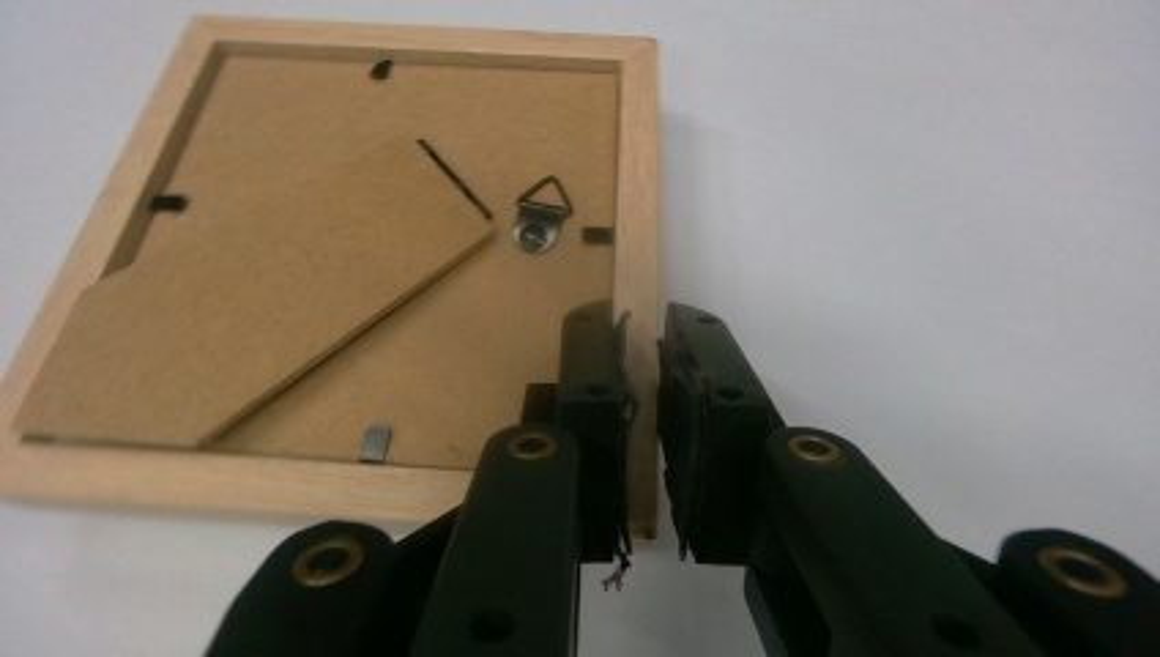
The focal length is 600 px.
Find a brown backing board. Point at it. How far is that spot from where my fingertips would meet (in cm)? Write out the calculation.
Where the fingertips would meet: pixel (626, 362), depth ~ 11.2 cm
Brown backing board: pixel (529, 102), depth ~ 14.4 cm
Ahead = object depth - fingertip depth = 14.4 - 11.2 = 3.2 cm
Right of the fingertips ~ -2.1 cm
Down from the fingertips ~ -6.1 cm
Total distance = sqrt(ahead**2 + right**2 + down**2) = sqrt(3.2**2 + (-2.1)**2 + (-6.1)**2) = 7.2 cm
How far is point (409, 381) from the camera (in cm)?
10.1
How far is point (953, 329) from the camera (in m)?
0.15
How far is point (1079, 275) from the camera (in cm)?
15.5
